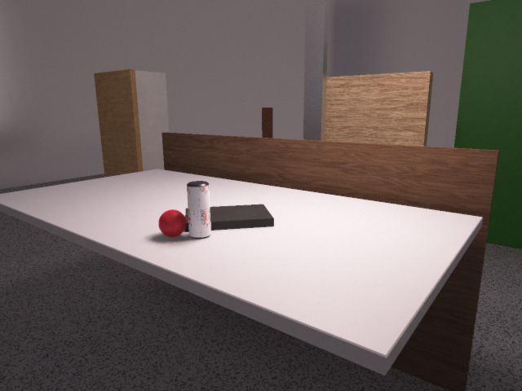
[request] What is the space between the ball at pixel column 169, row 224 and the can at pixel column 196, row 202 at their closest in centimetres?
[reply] Roughly 0.7 centimeters.
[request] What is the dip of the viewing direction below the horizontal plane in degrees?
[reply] Roughly 13 degrees.
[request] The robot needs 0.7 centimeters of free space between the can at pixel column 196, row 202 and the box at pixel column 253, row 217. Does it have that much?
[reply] Yes.
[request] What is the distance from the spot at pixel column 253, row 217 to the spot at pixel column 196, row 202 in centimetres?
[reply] Roughly 18.2 centimeters.
